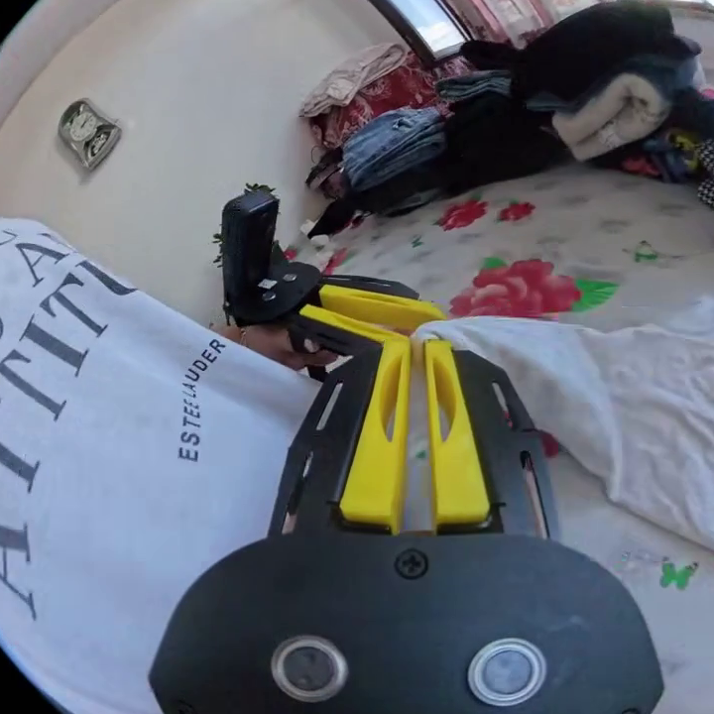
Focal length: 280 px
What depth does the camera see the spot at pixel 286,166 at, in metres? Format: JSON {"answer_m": 1.329}
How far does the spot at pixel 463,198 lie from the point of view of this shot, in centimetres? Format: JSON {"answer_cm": 68.0}
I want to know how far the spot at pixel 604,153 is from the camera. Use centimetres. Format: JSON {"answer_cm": 33.2}
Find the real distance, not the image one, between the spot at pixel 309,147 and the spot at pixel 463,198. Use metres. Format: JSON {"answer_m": 1.135}
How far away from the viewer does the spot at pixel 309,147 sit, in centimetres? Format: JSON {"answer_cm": 132.3}
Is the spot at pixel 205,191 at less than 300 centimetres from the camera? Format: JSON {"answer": true}
